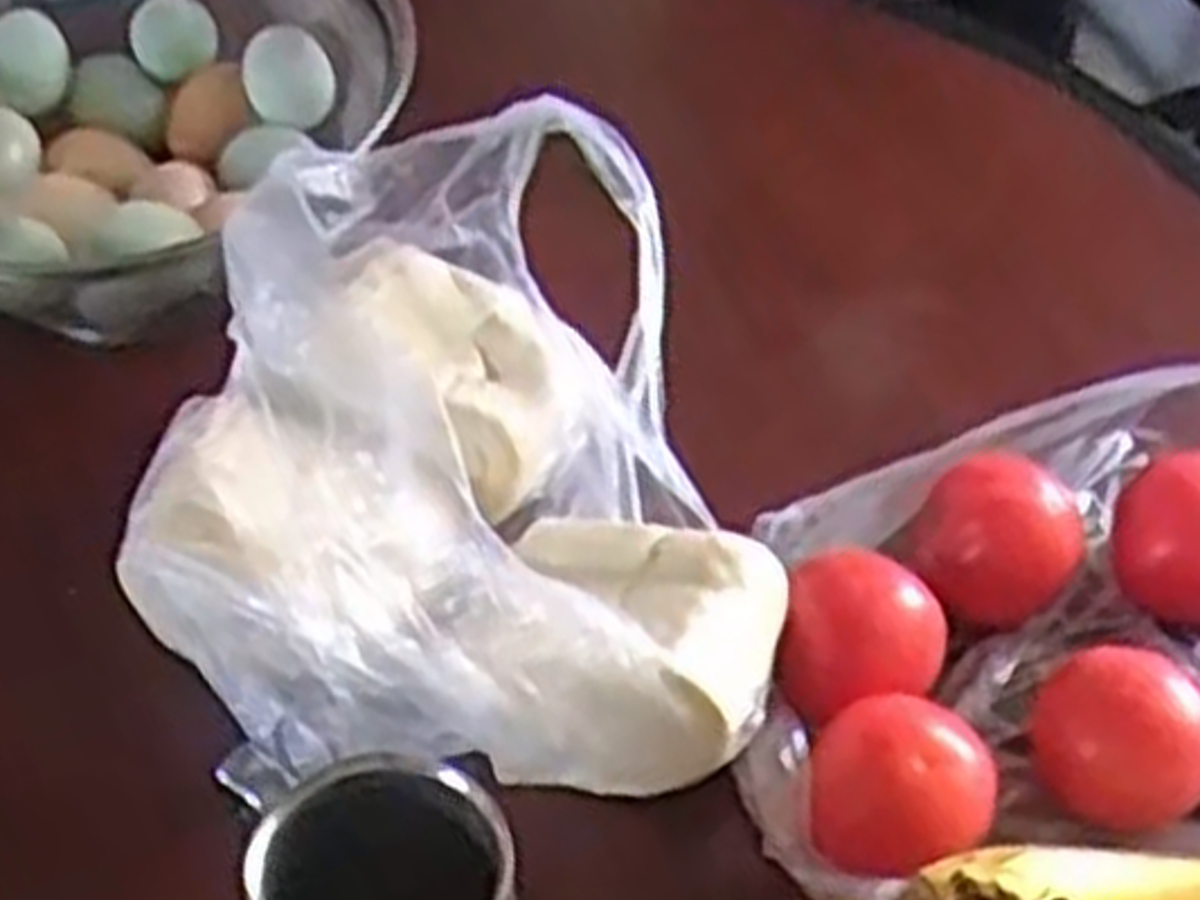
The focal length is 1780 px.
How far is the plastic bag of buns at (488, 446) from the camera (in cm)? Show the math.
Edges: (520, 101), (520, 787)
Physical size ≈ 23.4 cm
Size in the image = 787 − 101 = 686 px
Distance = focal length × physical size / size in the image = 1780 × 23.4 / 686 = 60.7 cm
